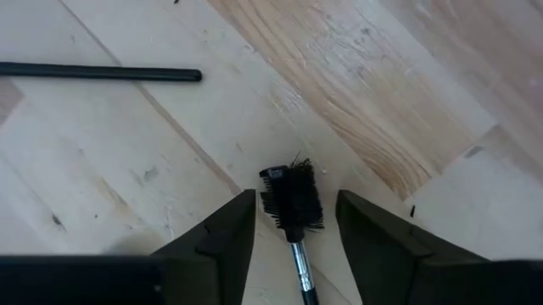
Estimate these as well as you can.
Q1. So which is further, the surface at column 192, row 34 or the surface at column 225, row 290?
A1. the surface at column 192, row 34

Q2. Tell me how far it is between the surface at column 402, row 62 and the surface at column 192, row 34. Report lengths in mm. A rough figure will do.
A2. 70 millimetres

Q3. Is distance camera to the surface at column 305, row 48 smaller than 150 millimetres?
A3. yes

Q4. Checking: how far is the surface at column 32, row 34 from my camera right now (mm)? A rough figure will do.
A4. 101 millimetres

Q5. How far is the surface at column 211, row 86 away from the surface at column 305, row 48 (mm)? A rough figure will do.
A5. 34 millimetres

